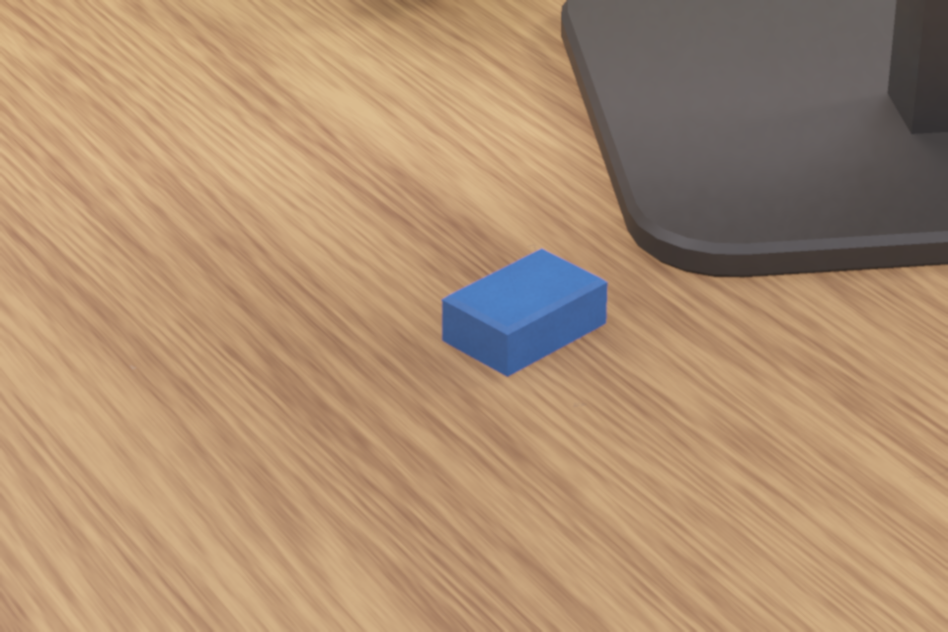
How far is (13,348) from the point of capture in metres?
0.581

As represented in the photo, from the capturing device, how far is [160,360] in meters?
0.576

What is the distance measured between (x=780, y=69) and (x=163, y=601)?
0.274 m

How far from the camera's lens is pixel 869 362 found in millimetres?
574

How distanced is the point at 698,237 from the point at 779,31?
126 millimetres

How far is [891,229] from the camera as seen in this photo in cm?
60.8

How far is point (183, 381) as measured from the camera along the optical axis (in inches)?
22.37

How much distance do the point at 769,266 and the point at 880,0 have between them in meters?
0.155

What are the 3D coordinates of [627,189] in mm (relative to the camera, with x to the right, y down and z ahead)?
(40, -33, 628)

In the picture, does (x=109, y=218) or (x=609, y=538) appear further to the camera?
(x=109, y=218)

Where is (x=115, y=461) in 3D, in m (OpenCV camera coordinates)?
(-0.080, 0.033, 0.541)

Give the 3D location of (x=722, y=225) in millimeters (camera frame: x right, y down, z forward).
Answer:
(63, -23, 610)

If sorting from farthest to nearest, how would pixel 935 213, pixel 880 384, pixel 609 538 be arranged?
1. pixel 935 213
2. pixel 880 384
3. pixel 609 538

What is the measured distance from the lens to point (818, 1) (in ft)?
2.382

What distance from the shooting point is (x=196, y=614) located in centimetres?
49.4

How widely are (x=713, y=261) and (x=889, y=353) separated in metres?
0.052

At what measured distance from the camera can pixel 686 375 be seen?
1.869ft

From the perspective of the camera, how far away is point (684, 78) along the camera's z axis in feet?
2.237

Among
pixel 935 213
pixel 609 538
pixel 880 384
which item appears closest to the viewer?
pixel 609 538

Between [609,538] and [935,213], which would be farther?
[935,213]

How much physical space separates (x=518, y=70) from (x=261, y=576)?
0.811 feet

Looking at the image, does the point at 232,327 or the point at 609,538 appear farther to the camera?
the point at 232,327

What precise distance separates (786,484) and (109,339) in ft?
0.554
